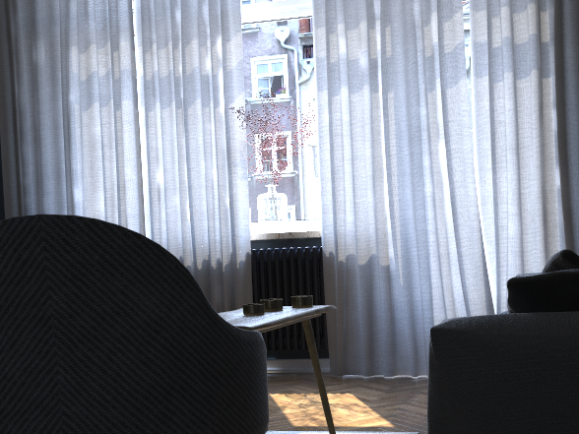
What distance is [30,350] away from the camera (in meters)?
1.53

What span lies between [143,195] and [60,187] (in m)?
0.59

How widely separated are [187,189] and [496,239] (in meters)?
1.84

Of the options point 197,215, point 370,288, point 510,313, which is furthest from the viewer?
point 197,215

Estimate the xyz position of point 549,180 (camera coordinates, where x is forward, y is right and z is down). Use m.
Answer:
(4.52, 1.37, -0.20)

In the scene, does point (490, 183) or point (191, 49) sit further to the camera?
point (191, 49)

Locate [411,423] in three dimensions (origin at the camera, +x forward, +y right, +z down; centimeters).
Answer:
(350, 49, 84)

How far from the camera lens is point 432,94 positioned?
15.5ft

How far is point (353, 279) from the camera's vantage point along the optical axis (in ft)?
16.1

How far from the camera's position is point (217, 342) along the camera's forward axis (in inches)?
64.2

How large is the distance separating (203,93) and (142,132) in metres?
0.46

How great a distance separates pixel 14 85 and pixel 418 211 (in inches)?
105

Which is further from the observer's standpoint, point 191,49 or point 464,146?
point 191,49

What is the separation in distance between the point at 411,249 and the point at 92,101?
217cm

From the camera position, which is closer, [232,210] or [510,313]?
[510,313]

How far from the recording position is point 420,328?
4.75 metres

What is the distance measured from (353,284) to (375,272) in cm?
15

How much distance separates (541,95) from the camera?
456 cm

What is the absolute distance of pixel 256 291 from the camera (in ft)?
16.8

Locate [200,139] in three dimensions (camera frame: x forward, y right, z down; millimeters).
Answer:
(5232, -516, -452)

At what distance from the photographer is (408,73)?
4.79 meters

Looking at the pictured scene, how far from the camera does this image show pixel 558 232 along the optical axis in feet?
14.8

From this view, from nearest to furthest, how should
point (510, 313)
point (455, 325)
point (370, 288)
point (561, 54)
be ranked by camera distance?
point (455, 325) < point (510, 313) < point (561, 54) < point (370, 288)
